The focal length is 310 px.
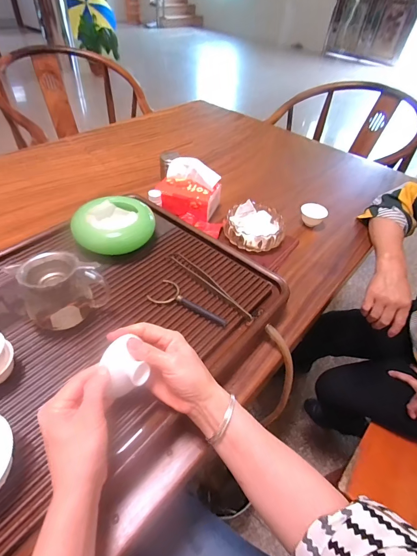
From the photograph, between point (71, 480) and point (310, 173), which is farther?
point (310, 173)

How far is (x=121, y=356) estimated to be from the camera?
13.56 inches

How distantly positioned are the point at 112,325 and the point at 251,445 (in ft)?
0.81

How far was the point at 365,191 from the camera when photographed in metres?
0.86

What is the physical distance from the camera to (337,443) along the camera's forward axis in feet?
3.44

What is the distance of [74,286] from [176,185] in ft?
1.24

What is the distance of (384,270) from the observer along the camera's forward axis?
0.62m

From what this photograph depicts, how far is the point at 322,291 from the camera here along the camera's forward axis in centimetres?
60.3

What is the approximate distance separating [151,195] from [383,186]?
0.67 m

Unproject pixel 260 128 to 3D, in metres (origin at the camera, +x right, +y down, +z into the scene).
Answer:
(0.187, -0.538, 1.133)

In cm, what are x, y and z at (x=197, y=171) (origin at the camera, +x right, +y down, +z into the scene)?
(-2.3, -23.4, 68.6)

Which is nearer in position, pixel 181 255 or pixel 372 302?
pixel 181 255

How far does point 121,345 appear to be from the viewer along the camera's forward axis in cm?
34.7

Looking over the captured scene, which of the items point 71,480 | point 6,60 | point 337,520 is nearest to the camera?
point 71,480

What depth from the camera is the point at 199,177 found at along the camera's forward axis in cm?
68.9

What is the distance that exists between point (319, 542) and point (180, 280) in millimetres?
369

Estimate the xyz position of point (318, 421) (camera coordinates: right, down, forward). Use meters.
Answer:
(0.391, 0.510, 1.112)

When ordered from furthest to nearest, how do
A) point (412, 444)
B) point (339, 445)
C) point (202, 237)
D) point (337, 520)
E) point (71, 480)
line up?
1. point (339, 445)
2. point (412, 444)
3. point (202, 237)
4. point (337, 520)
5. point (71, 480)

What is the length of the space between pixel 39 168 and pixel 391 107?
4.702 feet

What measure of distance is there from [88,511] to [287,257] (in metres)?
0.52

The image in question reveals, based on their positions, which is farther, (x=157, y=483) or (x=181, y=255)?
(x=181, y=255)

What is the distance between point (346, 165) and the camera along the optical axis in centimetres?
97.7

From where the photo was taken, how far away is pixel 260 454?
1.140ft
